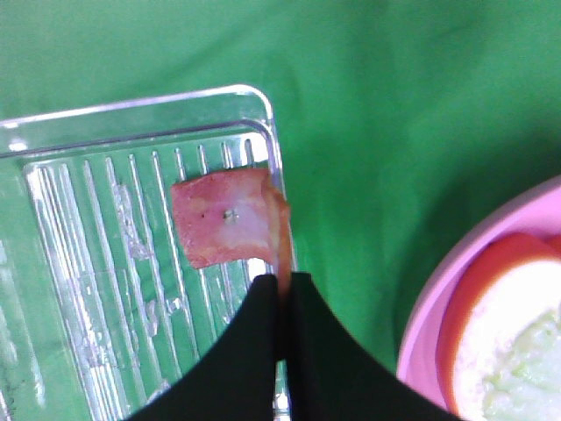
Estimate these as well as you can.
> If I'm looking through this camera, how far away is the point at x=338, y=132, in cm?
18.6
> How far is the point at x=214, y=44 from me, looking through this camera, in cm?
18.3
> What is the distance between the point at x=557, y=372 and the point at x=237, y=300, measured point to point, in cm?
13.8
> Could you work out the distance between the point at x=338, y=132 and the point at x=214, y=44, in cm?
6.4
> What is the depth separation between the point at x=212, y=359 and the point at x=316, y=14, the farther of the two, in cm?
10.0
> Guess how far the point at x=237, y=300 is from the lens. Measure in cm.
20.8
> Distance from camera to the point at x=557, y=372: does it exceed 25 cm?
no
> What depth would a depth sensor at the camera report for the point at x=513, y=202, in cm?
17.1
